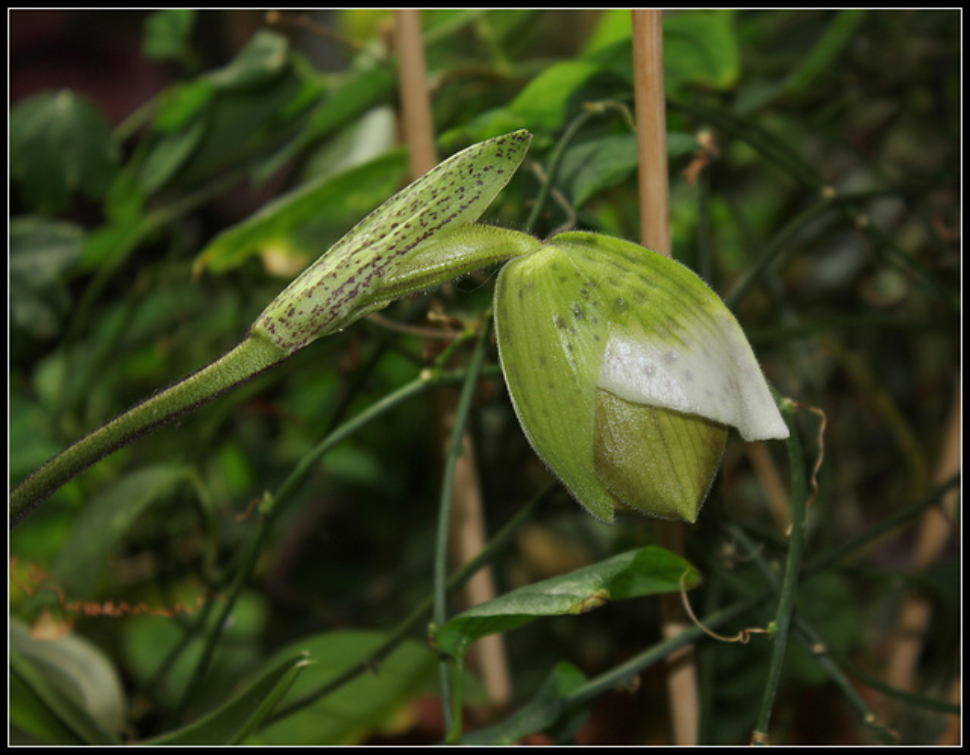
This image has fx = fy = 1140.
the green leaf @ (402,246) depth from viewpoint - 17.7 cm
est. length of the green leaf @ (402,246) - 5.1 cm
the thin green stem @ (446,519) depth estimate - 20.2 cm
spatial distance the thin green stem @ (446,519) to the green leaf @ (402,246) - 5.2 cm
